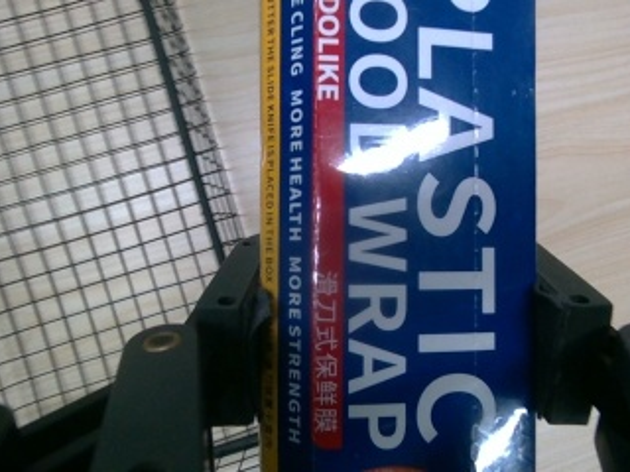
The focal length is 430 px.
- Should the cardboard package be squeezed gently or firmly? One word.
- Gently
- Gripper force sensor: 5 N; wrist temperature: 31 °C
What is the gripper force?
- The gripper force is 5 N.
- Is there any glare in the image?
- Yes, bright reflections wash out parts of the shiny blue surface.
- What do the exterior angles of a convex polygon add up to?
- 360 degrees
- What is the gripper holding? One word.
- Box
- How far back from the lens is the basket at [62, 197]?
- 23.4 cm
